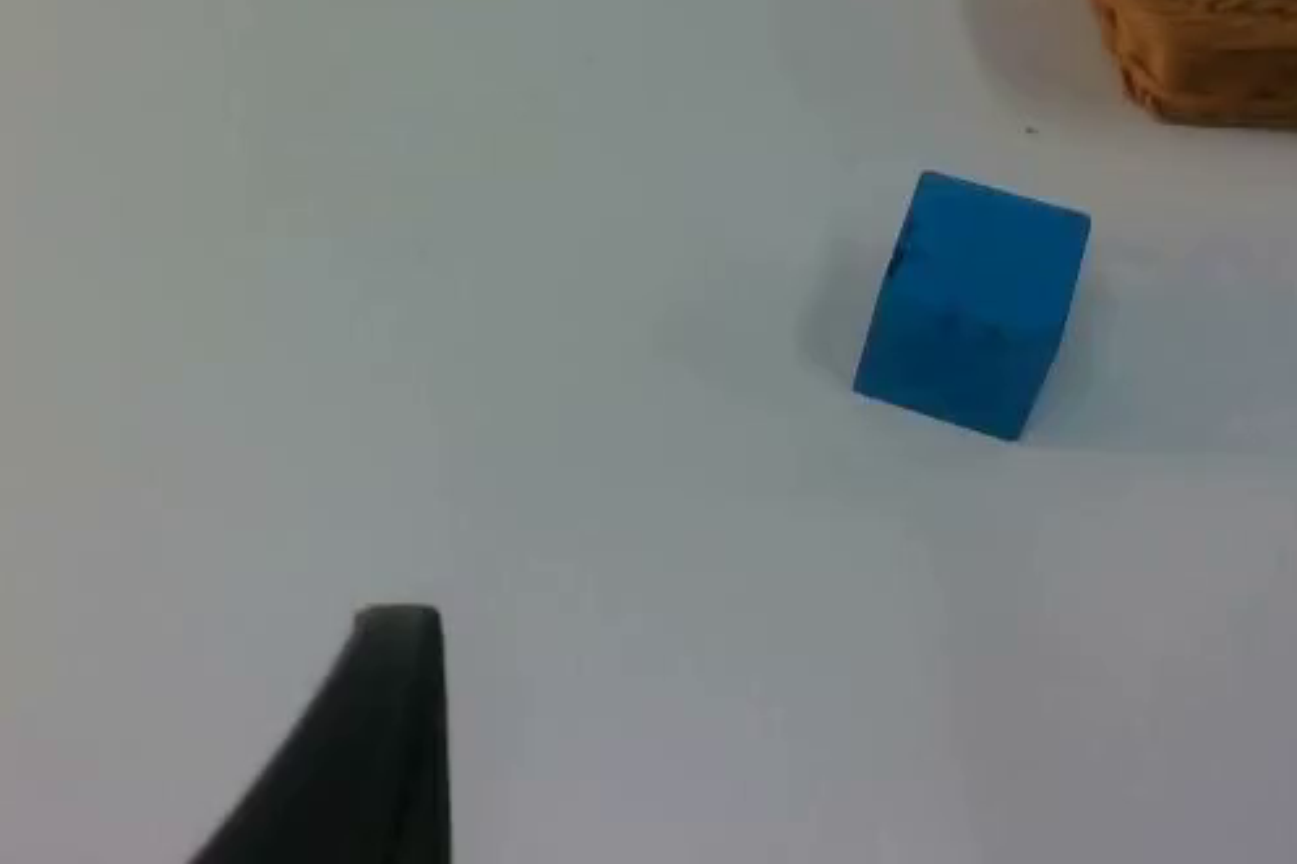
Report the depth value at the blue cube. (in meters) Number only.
0.434

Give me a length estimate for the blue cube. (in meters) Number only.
0.066

